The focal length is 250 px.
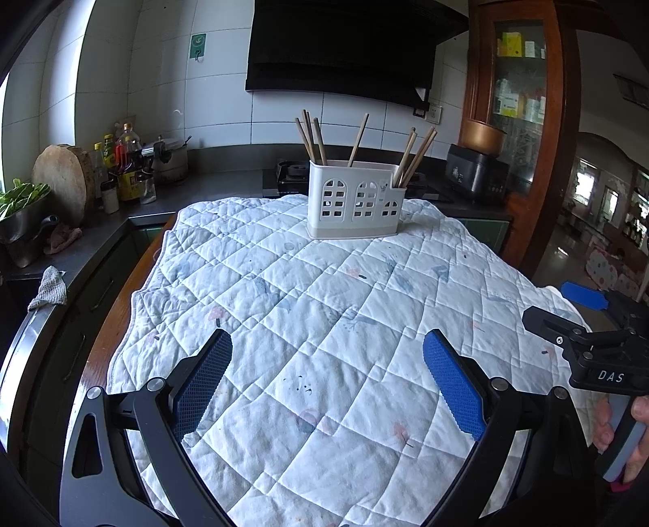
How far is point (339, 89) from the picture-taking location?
3.033 ft

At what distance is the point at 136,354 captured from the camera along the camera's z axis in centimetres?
21.0

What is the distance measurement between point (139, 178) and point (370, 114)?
105.9cm

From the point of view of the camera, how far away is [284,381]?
0.222 meters

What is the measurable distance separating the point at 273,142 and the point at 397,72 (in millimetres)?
689

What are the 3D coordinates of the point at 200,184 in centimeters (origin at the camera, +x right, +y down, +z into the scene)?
(-48.5, -29.8, 84.1)

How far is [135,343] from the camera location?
22.4 centimetres

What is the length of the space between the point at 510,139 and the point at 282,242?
1311 mm

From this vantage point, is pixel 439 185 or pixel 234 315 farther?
pixel 439 185

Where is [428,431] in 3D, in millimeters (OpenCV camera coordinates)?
(93, 156, 178)

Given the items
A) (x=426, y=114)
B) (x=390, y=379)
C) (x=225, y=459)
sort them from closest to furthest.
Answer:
(x=225, y=459) → (x=390, y=379) → (x=426, y=114)

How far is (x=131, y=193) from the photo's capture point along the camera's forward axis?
641mm

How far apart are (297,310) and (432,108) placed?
135.1 cm

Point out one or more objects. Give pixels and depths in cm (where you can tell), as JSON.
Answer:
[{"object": "table", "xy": [118, 320], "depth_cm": 25.3}, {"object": "round chopping board", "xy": [65, 178]}, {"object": "white utensil holder", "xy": [355, 201], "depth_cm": 45.1}, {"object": "dark counter", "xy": [219, 183], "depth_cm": 85.6}, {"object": "white quilted cloth", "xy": [308, 324], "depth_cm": 29.1}]

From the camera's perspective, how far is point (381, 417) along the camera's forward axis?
194mm

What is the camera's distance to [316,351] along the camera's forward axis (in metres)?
0.258

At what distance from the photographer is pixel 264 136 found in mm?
1033

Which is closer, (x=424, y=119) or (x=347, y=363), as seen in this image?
(x=347, y=363)
